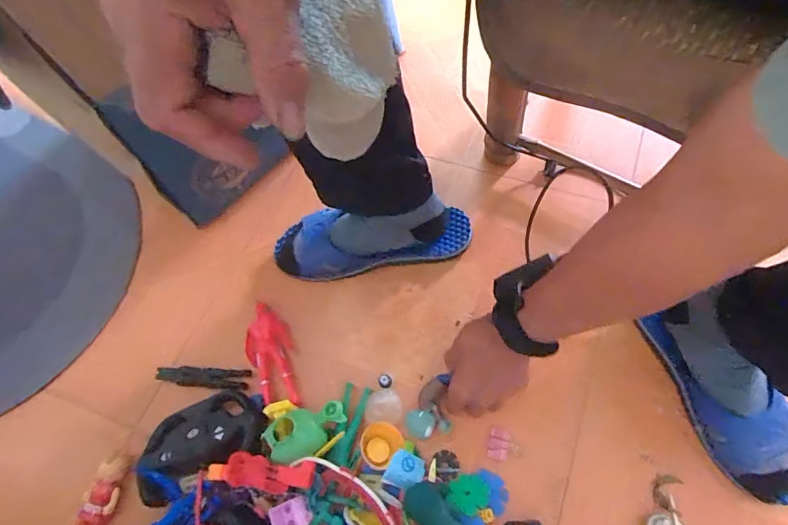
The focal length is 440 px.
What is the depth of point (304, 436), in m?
0.467
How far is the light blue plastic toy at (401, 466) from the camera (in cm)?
47.7
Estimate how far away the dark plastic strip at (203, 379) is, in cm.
54.2
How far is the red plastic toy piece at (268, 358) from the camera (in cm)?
55.5
